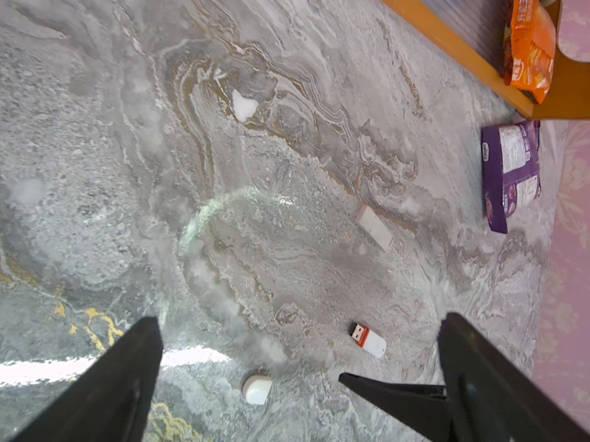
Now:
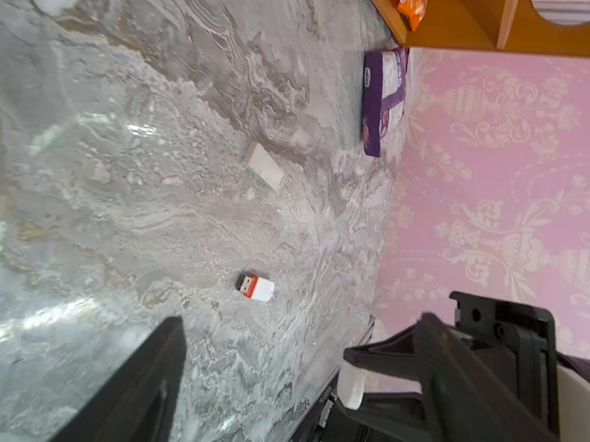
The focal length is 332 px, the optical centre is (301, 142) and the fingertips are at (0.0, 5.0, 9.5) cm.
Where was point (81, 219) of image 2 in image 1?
[245, 244]
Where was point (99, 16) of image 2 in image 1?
[264, 120]
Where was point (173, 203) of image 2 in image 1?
[300, 244]
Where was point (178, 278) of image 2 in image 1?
[302, 307]
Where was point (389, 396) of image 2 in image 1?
out of view
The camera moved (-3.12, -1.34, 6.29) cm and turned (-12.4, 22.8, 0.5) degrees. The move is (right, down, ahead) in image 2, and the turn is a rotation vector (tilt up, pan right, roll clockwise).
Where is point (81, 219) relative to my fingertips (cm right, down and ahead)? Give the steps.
In image 1: (245, 244)
Lens distortion: small, but non-square pixels can throw off triangulation
Depth ~ 15.3 cm
Right of the camera ~ -10.1 cm
Down from the camera ~ 3.3 cm
From the fingertips = (right, down, depth) - fingertips = (-10.1, 3.3, 15.3) - (0.0, 5.0, 9.5) = (-10.1, -1.7, 5.8) cm
Between the fingers? no
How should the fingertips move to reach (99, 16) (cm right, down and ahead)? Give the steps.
In image 1: (264, 120)
Lens distortion: small, but non-square pixels can throw off triangulation
Depth ~ 14.4 cm
Right of the camera ~ -8.7 cm
Down from the camera ~ -5.1 cm
From the fingertips = (right, down, depth) - fingertips = (-8.7, -5.1, 14.4) - (0.0, 5.0, 9.5) = (-8.7, -10.1, 4.9) cm
Between the fingers? no
